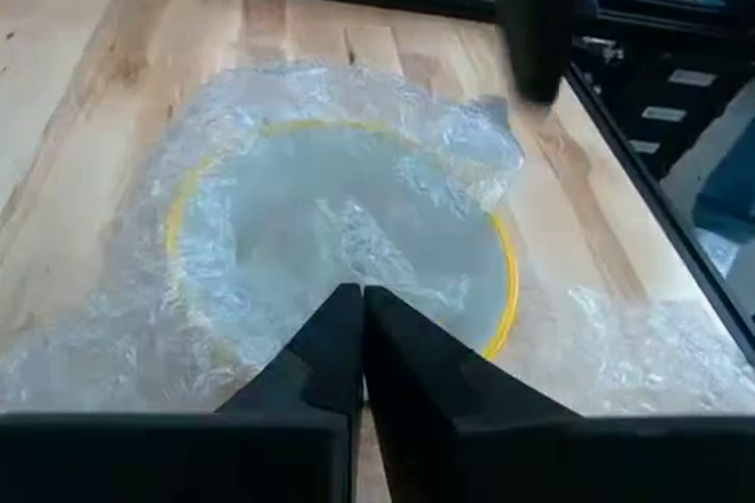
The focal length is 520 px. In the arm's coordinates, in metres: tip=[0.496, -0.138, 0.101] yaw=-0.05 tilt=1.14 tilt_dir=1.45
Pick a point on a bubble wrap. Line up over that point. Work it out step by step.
Bubble wrap: pixel (347, 238)
Where the gripper would land: (300, 480)
Error right in the image ≈ -0.003 m
Error up in the image ≈ 0.022 m
Image right, in the arm's axes = (cos(yaw), sin(yaw)) = (cos(-0.05), sin(-0.05)) = (0.999, -0.050)
Image up, in the arm's axes = (-sin(yaw), cos(yaw)) = (0.050, 0.999)
Move = error right · image right + error up · image up = -0.003 · (0.999, -0.050) + 0.022 · (0.050, 0.999) = (-0.002, 0.022) m
Target = tip + move = (0.496, -0.138) + (-0.002, 0.022) = (0.494, -0.116) m
Distance to move = √((-0.002)² + 0.022²) = 0.022 m
Already lined up (within 0.02 m)? 0.022 ≥ 0.02, so no
